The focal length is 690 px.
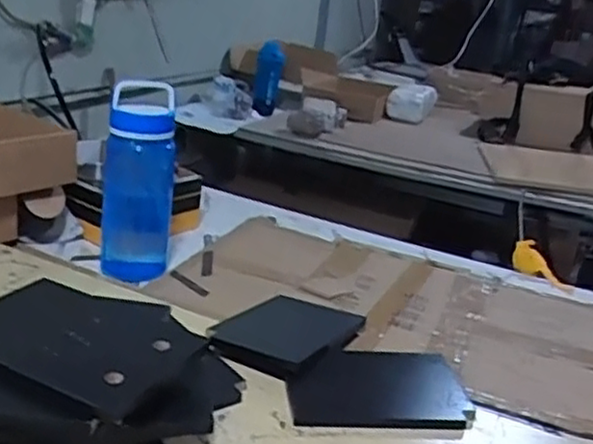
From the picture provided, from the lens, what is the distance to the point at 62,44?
5.035ft

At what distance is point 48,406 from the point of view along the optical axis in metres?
0.55

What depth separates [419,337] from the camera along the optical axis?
3.121ft

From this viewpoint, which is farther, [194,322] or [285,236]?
[285,236]

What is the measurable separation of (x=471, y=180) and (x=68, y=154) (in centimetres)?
96.3

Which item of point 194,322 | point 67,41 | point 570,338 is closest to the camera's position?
point 194,322

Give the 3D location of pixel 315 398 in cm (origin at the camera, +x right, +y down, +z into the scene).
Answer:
(2.0, 18.9, 74.8)

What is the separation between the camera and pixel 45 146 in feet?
3.40

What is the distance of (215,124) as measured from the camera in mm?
1809

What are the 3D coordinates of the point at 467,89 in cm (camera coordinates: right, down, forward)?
(55.1, -42.8, 225.4)

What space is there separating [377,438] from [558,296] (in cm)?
54.9

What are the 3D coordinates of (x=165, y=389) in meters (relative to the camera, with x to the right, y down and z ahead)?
(-0.112, 0.143, 0.590)

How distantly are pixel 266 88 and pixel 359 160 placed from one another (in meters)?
0.45

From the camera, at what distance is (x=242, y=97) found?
196.3cm

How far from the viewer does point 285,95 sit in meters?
2.18

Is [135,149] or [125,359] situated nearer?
[125,359]

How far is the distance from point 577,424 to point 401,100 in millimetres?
1314

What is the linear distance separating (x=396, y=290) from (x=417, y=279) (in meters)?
0.06

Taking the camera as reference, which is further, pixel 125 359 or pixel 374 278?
pixel 374 278

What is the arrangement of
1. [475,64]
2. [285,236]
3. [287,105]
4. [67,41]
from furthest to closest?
[475,64]
[287,105]
[67,41]
[285,236]

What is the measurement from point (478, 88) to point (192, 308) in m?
1.52

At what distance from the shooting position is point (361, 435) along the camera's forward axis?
726 millimetres

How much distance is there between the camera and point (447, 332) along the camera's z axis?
97.0 centimetres
